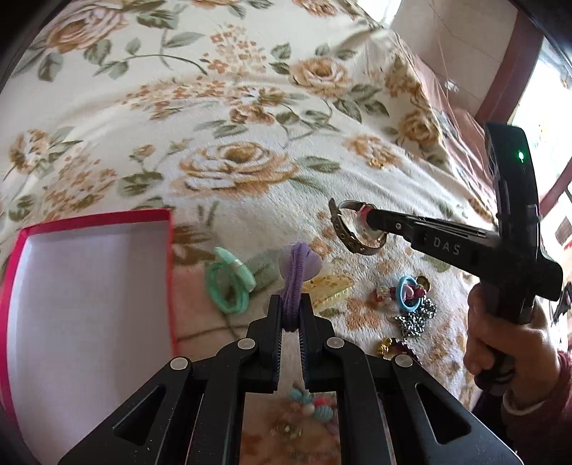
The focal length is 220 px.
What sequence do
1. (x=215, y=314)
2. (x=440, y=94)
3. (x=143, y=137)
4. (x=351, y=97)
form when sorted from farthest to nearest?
(x=440, y=94) > (x=351, y=97) > (x=143, y=137) > (x=215, y=314)

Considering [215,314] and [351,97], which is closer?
[215,314]

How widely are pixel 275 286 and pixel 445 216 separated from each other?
1.069 ft

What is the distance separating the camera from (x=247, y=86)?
37.8 centimetres

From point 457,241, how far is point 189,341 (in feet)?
0.633

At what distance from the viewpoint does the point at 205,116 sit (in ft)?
1.011

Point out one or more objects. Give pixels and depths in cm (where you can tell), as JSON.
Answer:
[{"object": "red box", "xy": [85, 286]}, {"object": "blanket", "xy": [250, 118], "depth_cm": 34.1}, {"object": "purple fabric hair tie", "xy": [299, 267]}, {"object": "green tie", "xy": [228, 282]}]

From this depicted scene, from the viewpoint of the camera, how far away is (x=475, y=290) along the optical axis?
12.0cm

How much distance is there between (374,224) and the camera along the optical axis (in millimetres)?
195

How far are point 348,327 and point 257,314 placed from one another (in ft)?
0.254

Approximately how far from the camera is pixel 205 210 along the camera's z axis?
212 millimetres

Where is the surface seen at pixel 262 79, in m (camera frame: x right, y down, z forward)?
(-0.060, -0.367, 0.385)

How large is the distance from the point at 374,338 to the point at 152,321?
18.6 centimetres

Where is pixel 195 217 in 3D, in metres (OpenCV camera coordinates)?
(-0.095, -0.027, 0.206)

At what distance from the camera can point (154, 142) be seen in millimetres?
250

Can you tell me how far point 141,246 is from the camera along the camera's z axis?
168 millimetres

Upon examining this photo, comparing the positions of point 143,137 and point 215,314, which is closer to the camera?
point 215,314

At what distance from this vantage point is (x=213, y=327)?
0.154 meters
